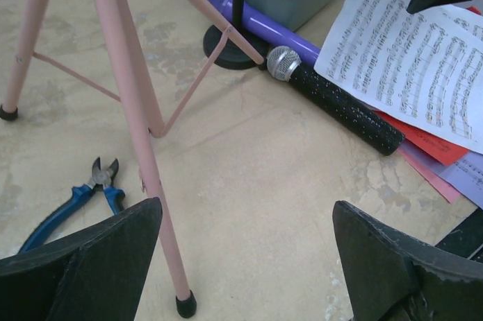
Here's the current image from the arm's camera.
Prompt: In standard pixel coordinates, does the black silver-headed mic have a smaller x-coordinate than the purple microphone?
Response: No

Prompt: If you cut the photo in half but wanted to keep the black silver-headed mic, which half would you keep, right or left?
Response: Right

